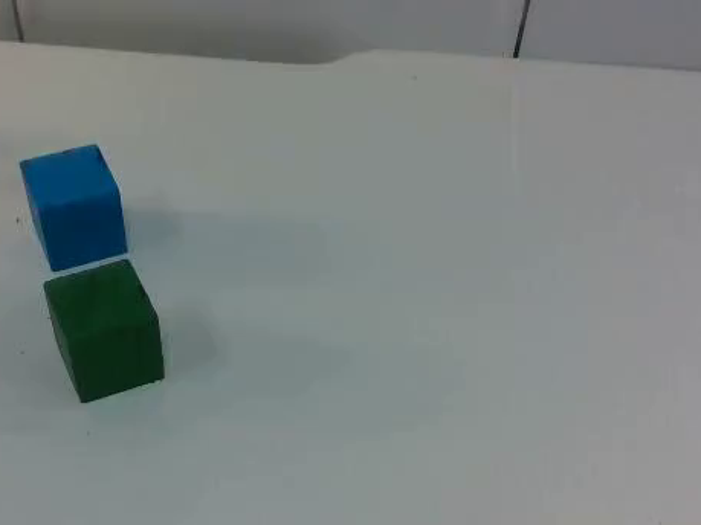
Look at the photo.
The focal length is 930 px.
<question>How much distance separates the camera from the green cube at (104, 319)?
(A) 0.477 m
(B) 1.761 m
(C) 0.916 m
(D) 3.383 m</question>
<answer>A</answer>
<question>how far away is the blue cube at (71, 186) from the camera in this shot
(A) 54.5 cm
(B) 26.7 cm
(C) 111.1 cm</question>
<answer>A</answer>
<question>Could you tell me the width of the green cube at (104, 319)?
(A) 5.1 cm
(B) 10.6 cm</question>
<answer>A</answer>
